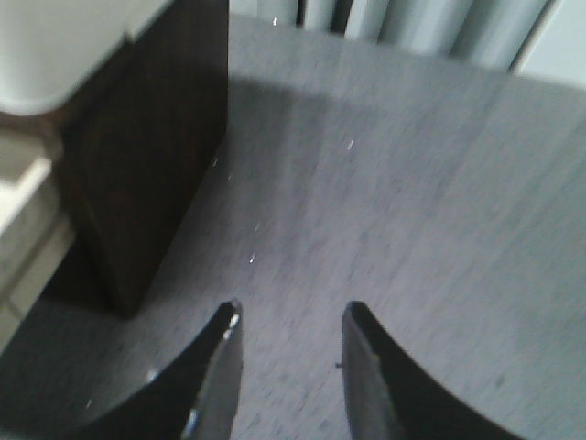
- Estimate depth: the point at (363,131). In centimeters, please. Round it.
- It's roughly 54 centimeters from the lens.
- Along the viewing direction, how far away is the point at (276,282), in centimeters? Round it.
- Roughly 40 centimeters from the viewpoint.
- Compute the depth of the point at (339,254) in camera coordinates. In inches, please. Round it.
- It's 17 inches away.
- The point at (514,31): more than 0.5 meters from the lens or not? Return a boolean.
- true
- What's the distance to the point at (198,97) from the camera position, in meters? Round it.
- The camera is 0.37 meters from the point at (198,97).
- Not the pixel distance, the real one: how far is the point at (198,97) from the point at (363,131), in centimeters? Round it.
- Around 24 centimeters.
